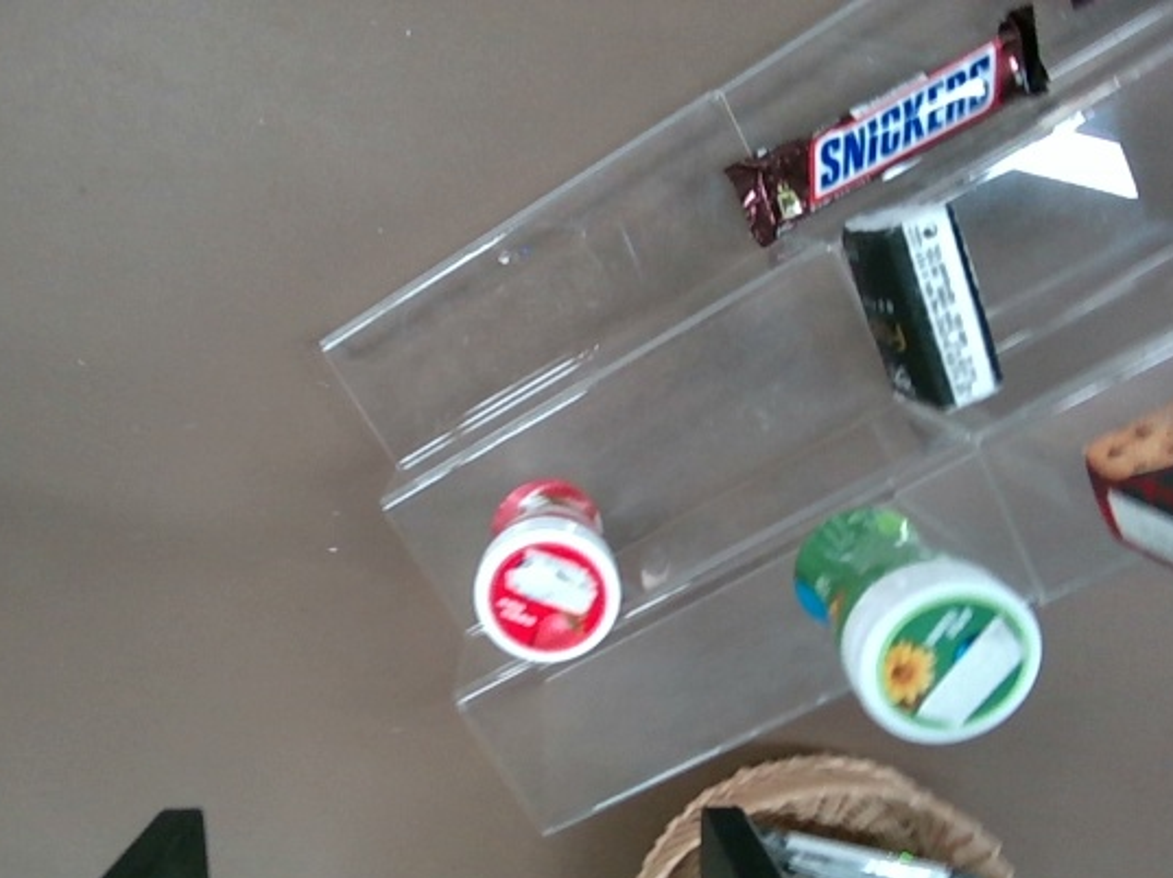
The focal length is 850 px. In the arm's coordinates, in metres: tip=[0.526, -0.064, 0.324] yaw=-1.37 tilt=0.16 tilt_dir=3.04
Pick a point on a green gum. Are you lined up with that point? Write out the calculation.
Green gum: pixel (938, 649)
Going straight down, the gripper lands at: (506, 545)
Error right in the image ≈ 0.134 m
Error up in the image ≈ -0.015 m
Image right, in the arm's axes = (cos(yaw), sin(yaw)) = (cos(-1.37), sin(-1.37)) = (0.199, -0.980)
Image up, in the arm's axes = (-sin(yaw), cos(yaw)) = (0.980, 0.199)
Move = error right × image right + error up × image up = 0.134 × (0.199, -0.980) + (-0.015) × (0.980, 0.199) = (0.012, -0.134) m
Target = tip + move = (0.526, -0.064) + (0.012, -0.134) = (0.538, -0.198) m
Distance to move = √(0.012² + (-0.134)²) = 0.135 m
Lined up (within 0.02 m)? 0.135 ≥ 0.02, so no
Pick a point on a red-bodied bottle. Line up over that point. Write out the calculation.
Red-bodied bottle: pixel (547, 597)
Going straight down, the gripper lands at: (506, 545)
Error right in the image ≈ 0.015 m
Error up in the image ≈ -0.020 m
Image right, in the arm's axes = (cos(yaw), sin(yaw)) = (cos(-1.37), sin(-1.37)) = (0.199, -0.980)
Image up, in the arm's axes = (-sin(yaw), cos(yaw)) = (0.980, 0.199)
Move = error right × image right + error up × image up = 0.015 × (0.199, -0.980) + (-0.020) × (0.980, 0.199) = (-0.017, -0.019) m
Target = tip + move = (0.526, -0.064) + (-0.017, -0.019) = (0.509, -0.083) m
Distance to move = √((-0.017)² + (-0.019)²) = 0.025 m
Lined up before moving (within 0.02 m)? 0.025 ≥ 0.02, so no
